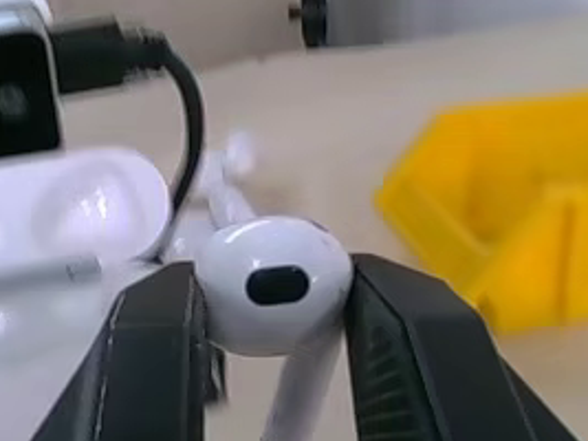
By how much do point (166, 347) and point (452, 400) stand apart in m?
0.024

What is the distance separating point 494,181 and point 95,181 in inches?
13.77

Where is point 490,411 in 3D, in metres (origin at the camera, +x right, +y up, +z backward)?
(0.015, -0.015, -0.070)

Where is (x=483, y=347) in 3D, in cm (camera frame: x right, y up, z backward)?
(1.7, -1.1, -7.8)

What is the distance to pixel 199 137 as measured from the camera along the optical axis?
23.5 centimetres

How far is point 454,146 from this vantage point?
0.487 meters

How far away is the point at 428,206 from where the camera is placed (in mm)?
455

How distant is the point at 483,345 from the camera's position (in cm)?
7.8

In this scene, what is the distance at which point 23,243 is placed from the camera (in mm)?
177

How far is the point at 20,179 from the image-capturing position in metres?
0.186

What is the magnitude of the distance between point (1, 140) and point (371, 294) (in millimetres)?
135

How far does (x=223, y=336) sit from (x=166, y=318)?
0.060 ft

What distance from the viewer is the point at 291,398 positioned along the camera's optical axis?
108 millimetres

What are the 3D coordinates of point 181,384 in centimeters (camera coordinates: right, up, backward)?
(-0.9, -1.3, -7.0)

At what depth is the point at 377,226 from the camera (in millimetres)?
519

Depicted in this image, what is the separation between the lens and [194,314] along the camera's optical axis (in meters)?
0.083
